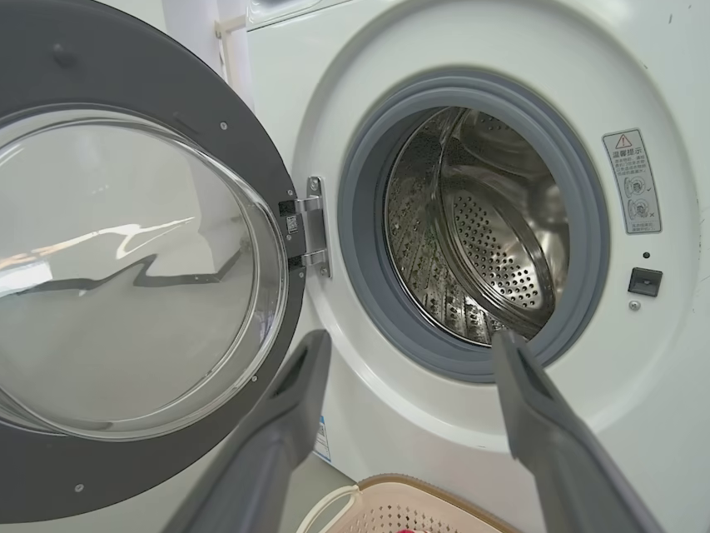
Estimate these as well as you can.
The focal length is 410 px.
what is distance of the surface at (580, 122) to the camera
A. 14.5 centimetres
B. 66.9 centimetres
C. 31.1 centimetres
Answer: C.
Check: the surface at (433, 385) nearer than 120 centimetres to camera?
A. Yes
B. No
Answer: A.
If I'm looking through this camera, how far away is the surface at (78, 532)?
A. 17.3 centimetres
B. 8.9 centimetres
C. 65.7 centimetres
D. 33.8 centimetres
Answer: C.
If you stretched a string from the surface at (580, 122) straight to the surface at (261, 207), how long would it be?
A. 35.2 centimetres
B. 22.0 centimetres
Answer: A.
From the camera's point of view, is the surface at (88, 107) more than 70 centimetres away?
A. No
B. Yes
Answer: A.
